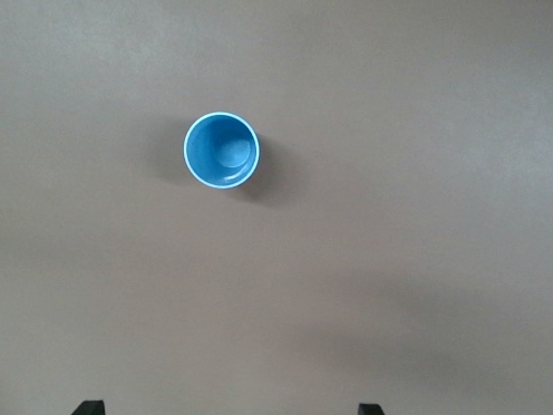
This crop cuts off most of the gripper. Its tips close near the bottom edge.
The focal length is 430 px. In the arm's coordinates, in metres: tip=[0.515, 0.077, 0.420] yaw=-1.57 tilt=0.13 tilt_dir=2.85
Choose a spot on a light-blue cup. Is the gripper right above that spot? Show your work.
Light-blue cup: at (222, 150)
Going straight down, the gripper lands at: (263, 224)
Error right in the image ≈ -0.052 m
Error up in the image ≈ 0.097 m
Image right, in the arm's axes = (cos(yaw), sin(yaw)) = (cos(-1.57), sin(-1.57)) = (0.001, -1.000)
Image up, in the arm's axes = (-sin(yaw), cos(yaw)) = (1.000, 0.001)
Move = error right * image right + error up * image up = -0.052 * (0.001, -1.000) + 0.097 * (1.000, 0.001) = (0.097, 0.052) m
New position = tip + move = (0.515, 0.077) + (0.097, 0.052) = (0.612, 0.129) m
Length of the move = sqrt(0.097^2 + 0.052^2) = 0.110 m
Lined up (within 0.02 m)? 0.110 >= 0.02, so no
